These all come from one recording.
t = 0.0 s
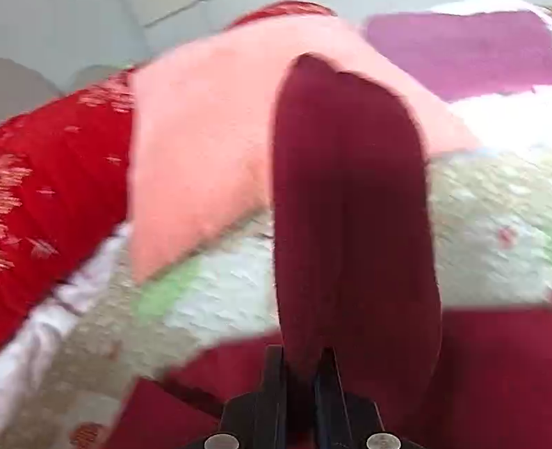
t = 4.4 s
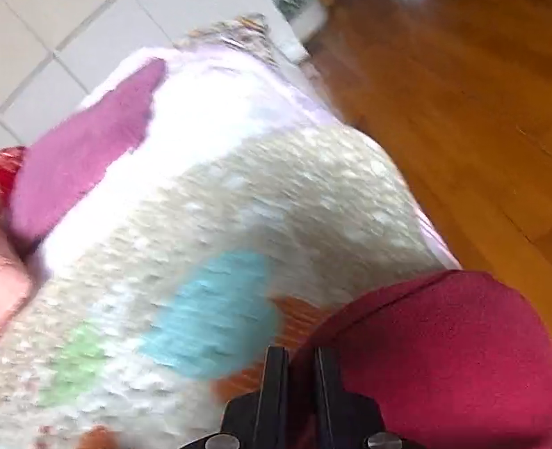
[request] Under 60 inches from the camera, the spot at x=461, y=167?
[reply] Yes
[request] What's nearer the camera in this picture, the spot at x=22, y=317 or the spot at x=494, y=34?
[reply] The spot at x=22, y=317
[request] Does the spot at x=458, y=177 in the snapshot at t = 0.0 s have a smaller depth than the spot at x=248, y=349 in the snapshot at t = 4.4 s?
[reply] No
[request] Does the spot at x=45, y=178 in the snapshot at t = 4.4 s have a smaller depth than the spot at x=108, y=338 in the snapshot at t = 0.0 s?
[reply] No
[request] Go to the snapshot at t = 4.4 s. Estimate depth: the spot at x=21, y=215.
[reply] 23.8 inches
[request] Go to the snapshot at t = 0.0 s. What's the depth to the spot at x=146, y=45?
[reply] 85.9 inches
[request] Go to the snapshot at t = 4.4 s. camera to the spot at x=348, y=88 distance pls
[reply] 64.6 inches
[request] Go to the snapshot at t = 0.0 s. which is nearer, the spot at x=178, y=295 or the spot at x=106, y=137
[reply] The spot at x=178, y=295
